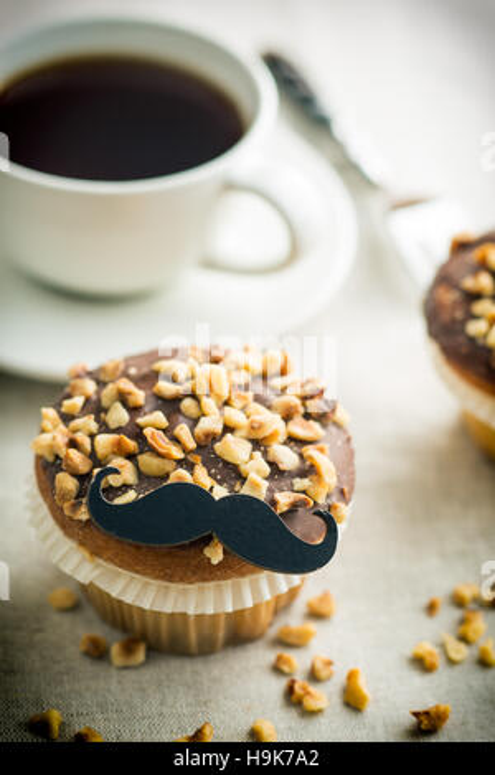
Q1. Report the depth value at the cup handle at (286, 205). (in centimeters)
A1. Around 34.0 cm.

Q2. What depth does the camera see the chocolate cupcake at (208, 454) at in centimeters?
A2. Around 28.2 cm.

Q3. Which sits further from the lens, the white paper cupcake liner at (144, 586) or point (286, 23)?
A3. Point (286, 23).

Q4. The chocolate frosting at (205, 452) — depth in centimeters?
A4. Around 28.3 cm.

